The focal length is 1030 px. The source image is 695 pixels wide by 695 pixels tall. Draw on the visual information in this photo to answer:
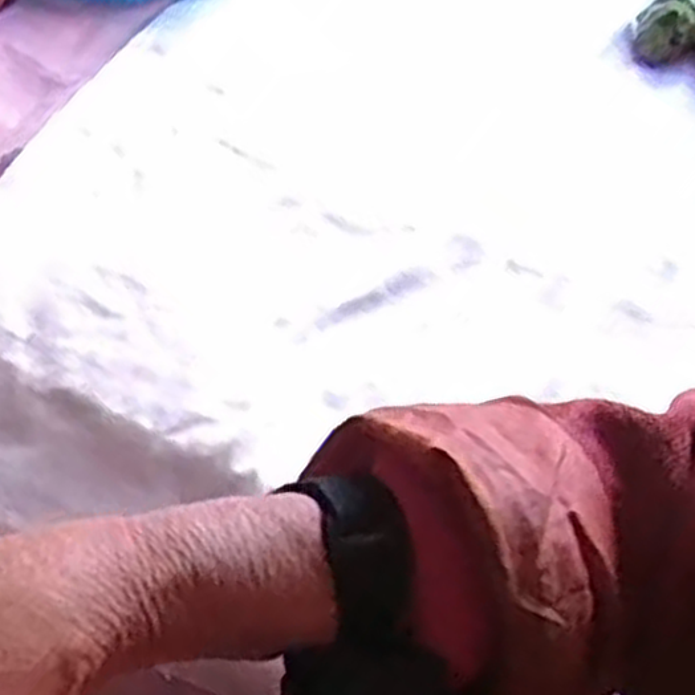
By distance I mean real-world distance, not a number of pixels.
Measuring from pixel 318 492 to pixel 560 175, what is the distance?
2.569ft

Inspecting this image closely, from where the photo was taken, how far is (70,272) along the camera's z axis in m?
0.829

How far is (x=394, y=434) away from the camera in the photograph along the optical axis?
0.289 metres

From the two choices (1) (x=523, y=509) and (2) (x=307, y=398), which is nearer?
(1) (x=523, y=509)

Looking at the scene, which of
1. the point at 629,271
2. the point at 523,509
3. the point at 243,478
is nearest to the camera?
the point at 523,509

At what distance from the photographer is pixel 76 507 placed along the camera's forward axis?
0.709 m

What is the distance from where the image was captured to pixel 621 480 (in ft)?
1.016

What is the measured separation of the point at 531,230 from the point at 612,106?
0.896 ft

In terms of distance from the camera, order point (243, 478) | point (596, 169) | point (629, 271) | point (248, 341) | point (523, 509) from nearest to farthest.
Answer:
point (523, 509)
point (243, 478)
point (248, 341)
point (629, 271)
point (596, 169)

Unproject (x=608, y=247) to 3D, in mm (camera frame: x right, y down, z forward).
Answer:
(225, -87, 930)

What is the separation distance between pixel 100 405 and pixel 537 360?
353 mm

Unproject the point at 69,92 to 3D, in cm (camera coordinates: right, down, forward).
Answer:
(-27.2, -24.9, 98.9)

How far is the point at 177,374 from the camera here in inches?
30.42

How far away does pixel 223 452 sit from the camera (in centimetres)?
72.9

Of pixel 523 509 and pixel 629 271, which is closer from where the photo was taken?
pixel 523 509

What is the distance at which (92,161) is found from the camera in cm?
92.9

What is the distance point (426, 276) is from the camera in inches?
35.22

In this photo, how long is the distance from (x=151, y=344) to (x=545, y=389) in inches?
12.40

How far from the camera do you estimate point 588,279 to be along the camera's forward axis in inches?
35.87

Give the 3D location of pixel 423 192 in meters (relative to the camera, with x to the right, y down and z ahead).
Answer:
(0.067, -0.140, 0.950)

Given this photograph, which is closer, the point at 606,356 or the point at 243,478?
the point at 243,478

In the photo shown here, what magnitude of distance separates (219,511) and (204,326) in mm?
551

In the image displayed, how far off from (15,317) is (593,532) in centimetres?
60.6
